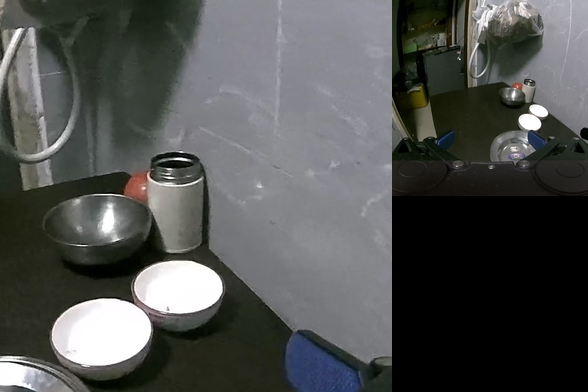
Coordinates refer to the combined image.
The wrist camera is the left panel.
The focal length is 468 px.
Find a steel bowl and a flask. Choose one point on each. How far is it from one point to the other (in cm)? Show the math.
Steel bowl: pixel (96, 228), depth: about 57.7 cm
Flask: pixel (176, 203), depth: about 53.3 cm
Offset across the image: about 10.0 cm
Depth offset = 57.7 - 53.3 = 4.4 cm
Straight-line distance = sqrt(offset across the image^2 + depth offset^2) = sqrt(10.0^2 + 4.4^2) = 10.9 cm
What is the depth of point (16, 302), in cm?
48.8
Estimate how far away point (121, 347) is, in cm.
39.0
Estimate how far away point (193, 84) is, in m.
0.52
